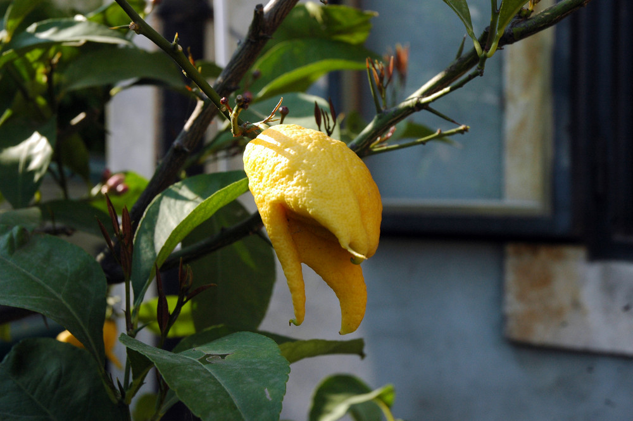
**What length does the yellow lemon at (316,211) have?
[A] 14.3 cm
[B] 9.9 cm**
B

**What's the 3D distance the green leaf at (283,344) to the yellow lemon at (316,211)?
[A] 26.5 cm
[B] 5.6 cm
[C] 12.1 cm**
C

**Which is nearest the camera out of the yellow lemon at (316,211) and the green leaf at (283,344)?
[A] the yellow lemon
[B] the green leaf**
A

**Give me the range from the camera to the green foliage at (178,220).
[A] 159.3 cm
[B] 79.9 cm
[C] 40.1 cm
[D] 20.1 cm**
C

